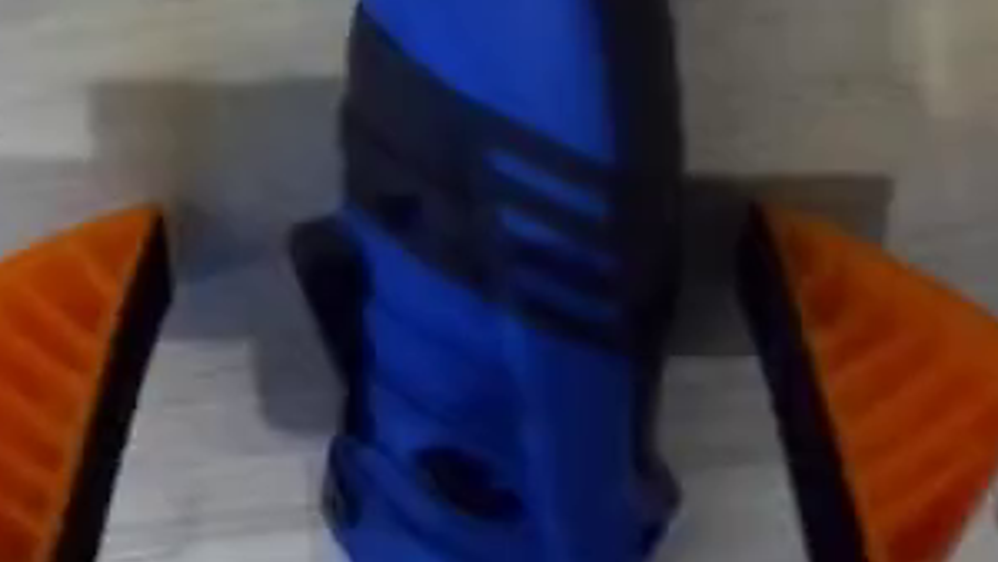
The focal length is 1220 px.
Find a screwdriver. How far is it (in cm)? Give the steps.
Location: (480, 271)
Edge pixels: (311, 306), (674, 302)
Apparent size = √((674 − 311)² + (306 − 302)²) = 363 px
True size ≈ 5.2 cm
Depth = focal length × true size ÷ apparent size = 1220 × 5.2 ÷ 363 = 17.5 cm
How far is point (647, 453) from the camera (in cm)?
18.5
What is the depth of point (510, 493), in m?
0.175
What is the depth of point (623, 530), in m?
0.185
